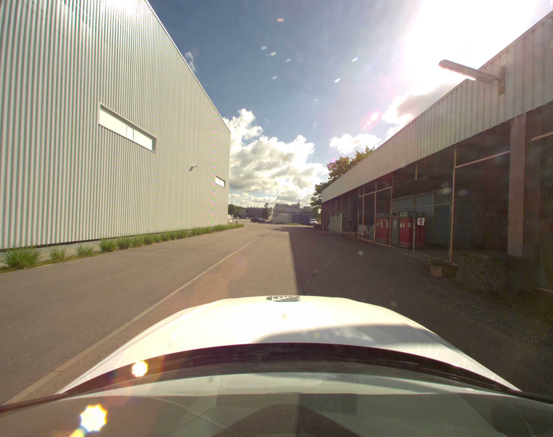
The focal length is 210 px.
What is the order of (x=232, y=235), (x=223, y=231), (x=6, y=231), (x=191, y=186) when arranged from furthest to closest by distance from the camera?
(x=223, y=231) → (x=191, y=186) → (x=232, y=235) → (x=6, y=231)

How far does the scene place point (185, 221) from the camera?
18.6 metres

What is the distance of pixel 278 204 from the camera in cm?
6650

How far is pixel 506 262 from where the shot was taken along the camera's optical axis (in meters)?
4.38

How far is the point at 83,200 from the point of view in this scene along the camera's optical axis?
30.3 ft

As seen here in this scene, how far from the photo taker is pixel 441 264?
6.67 metres

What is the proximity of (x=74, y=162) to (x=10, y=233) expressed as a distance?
3467 mm

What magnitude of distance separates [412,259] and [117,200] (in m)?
14.2

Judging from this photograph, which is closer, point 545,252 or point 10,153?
point 545,252

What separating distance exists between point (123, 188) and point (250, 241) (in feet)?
25.7

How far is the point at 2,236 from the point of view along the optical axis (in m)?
6.61

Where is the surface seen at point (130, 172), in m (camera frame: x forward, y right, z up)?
(11.93, -8.64, 2.52)

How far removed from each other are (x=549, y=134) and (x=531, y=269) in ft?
9.27

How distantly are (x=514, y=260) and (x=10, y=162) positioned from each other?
1424cm

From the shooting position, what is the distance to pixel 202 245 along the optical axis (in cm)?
1098

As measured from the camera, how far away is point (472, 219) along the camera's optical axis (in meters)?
10.2

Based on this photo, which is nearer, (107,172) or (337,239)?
(107,172)

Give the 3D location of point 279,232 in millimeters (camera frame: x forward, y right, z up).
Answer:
(24686, -66, -1729)

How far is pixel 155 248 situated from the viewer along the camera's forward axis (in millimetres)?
9385

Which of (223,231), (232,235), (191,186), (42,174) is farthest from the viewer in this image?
(223,231)

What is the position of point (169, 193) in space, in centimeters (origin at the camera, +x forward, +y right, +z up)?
(1597, -853, 178)

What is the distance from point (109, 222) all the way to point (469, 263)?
1436 centimetres

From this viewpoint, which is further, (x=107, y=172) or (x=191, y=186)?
(x=191, y=186)
